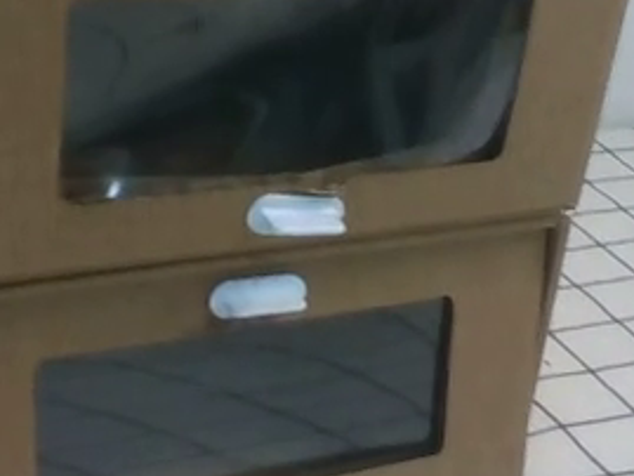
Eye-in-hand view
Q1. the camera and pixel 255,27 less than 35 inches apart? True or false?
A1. True

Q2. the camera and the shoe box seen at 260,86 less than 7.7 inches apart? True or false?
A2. False

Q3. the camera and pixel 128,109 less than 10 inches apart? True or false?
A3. False

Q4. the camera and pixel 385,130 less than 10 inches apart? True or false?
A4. False

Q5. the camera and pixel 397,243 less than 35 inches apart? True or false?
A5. True

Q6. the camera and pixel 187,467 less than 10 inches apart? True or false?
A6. False

